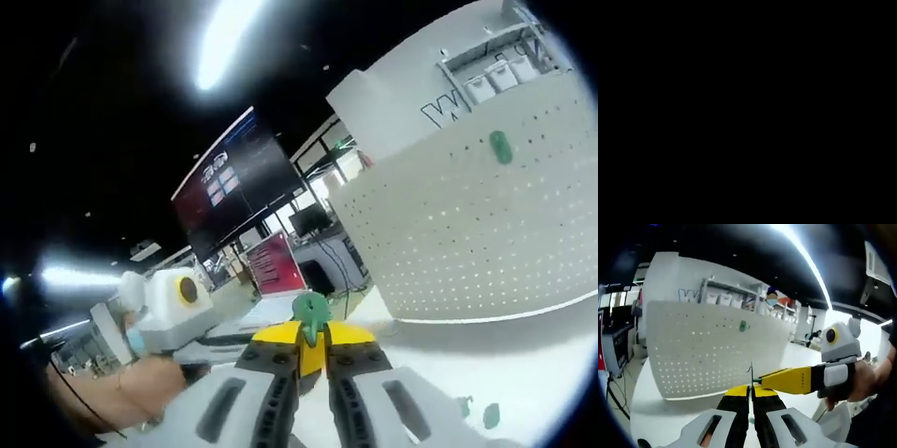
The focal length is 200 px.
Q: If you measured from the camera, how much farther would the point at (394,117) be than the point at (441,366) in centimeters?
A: 195
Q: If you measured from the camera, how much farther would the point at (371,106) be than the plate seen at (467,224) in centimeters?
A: 205
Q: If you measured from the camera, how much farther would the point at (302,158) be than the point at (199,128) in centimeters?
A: 268
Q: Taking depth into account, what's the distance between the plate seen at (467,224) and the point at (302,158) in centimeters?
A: 482
